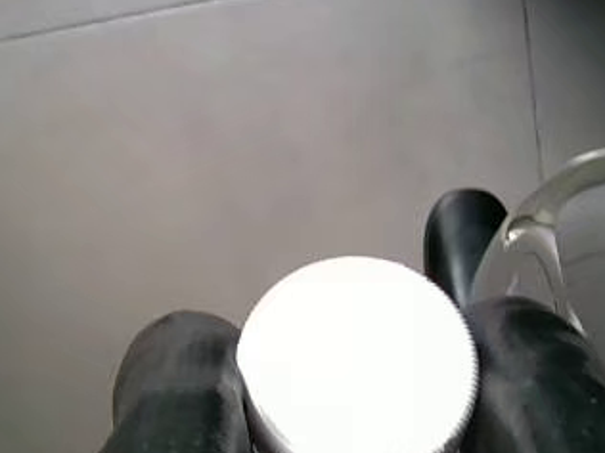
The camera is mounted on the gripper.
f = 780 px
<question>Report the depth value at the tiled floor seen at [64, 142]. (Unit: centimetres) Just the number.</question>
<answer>65.7</answer>
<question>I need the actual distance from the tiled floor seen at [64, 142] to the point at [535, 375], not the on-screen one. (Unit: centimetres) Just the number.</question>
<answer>62.8</answer>
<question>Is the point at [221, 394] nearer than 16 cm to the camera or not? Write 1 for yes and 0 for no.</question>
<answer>1</answer>
